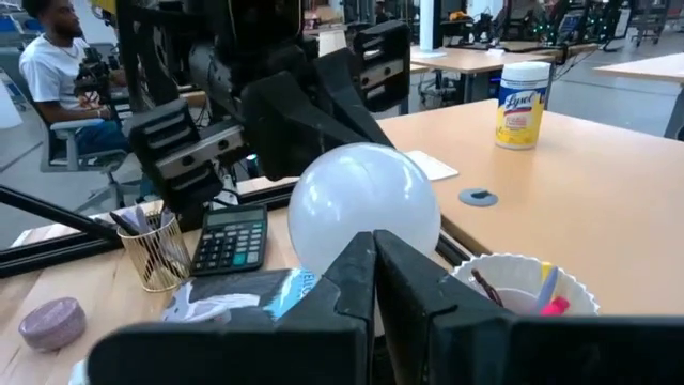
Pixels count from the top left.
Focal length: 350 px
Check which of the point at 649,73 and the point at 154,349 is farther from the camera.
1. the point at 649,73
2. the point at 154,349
1. the point at 649,73
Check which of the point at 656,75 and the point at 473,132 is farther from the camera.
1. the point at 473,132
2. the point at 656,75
2. the point at 656,75
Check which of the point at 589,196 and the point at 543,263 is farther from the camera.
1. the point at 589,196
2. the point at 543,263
1. the point at 589,196
